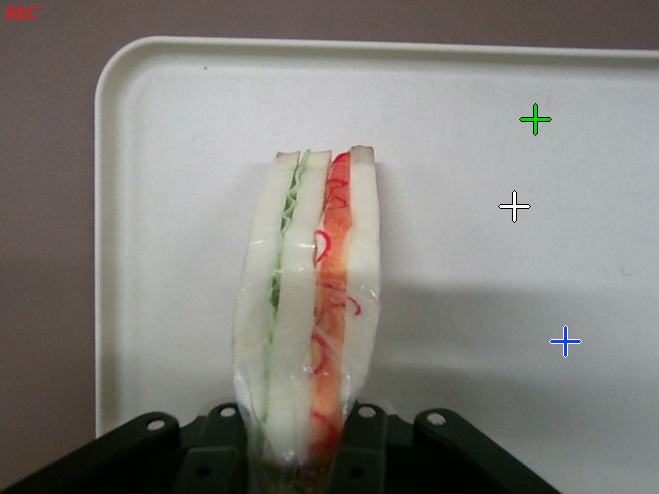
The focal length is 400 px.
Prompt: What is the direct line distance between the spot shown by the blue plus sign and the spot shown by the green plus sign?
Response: 118 mm

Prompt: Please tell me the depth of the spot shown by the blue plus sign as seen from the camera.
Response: 213 mm

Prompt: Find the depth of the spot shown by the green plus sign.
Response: 205 mm

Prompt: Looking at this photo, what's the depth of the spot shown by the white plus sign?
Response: 209 mm

